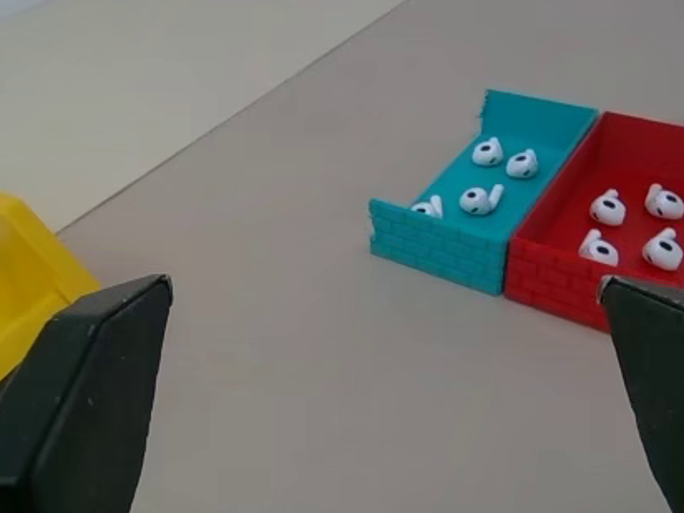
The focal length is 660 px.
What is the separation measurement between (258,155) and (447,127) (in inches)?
5.10

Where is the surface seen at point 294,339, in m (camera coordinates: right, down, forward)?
(-0.021, 0.037, 0.294)

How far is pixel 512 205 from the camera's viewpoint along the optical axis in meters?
0.368

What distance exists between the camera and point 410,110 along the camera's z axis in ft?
1.553

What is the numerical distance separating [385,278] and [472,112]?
19.2cm

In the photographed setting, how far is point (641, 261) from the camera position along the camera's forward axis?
319 mm

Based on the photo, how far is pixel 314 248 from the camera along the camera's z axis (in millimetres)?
349

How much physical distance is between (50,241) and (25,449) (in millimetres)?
230

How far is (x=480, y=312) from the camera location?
299 mm

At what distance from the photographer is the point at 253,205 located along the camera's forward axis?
38.8cm

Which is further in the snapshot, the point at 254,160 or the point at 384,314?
the point at 254,160

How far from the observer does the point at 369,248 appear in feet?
1.132

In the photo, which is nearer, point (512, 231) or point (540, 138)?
point (512, 231)

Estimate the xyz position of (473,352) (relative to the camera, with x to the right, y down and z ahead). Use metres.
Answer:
(0.056, 0.041, 0.279)

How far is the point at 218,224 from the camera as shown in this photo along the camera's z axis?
1.223ft

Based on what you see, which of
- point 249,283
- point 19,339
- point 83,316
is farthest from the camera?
point 249,283

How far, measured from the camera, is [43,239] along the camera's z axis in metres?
0.266

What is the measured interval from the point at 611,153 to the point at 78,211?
0.322m

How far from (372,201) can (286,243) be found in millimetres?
58

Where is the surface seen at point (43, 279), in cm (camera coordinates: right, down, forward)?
(-12.5, 1.0, 27.1)

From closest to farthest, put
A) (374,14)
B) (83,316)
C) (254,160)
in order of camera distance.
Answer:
(83,316) < (254,160) < (374,14)

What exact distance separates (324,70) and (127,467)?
502 millimetres

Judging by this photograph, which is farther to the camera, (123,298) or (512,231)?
(512,231)
